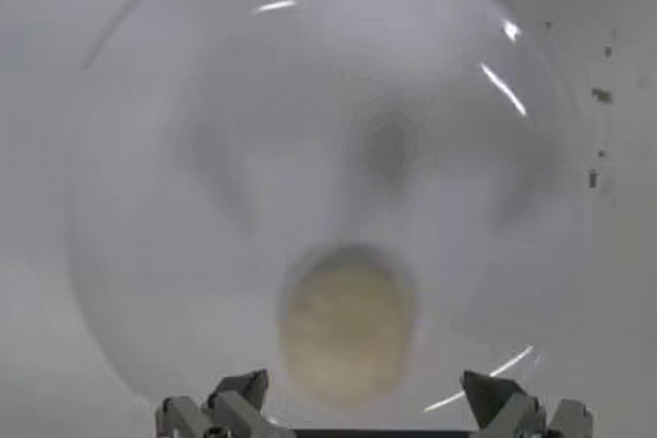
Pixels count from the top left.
gripper aperture needed for the bun located at [345, 334]? Tell me briefly.
The width across the bun located at [345, 334] works out to 8.2 cm.
